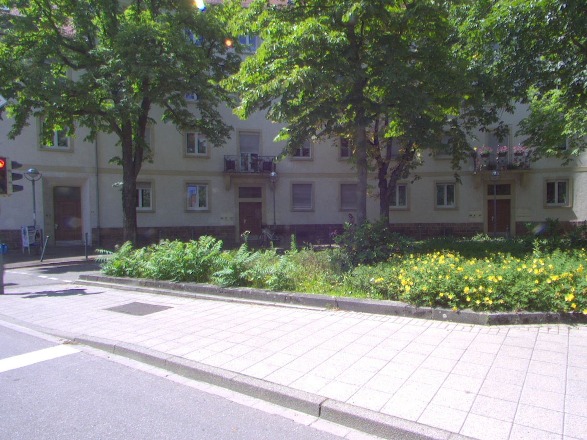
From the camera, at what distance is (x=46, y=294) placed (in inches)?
357

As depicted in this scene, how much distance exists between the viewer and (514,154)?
22325mm

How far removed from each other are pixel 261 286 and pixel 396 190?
18.5 metres

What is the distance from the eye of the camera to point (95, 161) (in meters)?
21.5

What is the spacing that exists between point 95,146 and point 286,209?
1073 cm

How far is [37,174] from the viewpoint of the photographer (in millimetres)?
18341

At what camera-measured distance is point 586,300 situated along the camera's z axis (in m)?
4.39

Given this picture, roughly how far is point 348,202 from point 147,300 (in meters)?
17.8

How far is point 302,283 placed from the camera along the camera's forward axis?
781 cm

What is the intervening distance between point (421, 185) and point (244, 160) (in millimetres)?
11212

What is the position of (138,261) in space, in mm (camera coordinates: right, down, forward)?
(-3678, 949, 9624)

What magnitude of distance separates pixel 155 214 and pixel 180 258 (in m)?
14.9

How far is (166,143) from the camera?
2266 cm

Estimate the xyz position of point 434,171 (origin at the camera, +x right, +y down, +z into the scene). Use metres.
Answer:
(8.81, -2.89, 23.56)

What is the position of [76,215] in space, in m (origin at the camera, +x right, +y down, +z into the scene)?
(-11.56, -0.23, 21.84)

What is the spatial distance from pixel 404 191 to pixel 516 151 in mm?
6812

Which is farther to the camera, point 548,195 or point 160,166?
point 548,195

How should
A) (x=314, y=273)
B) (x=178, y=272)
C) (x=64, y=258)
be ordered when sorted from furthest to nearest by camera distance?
(x=64, y=258), (x=178, y=272), (x=314, y=273)

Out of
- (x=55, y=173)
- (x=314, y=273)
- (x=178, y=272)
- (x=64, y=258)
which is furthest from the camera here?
(x=55, y=173)

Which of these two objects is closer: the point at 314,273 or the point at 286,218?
the point at 314,273

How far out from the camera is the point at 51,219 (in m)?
21.1

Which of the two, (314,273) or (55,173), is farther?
(55,173)

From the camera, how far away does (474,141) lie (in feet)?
75.8
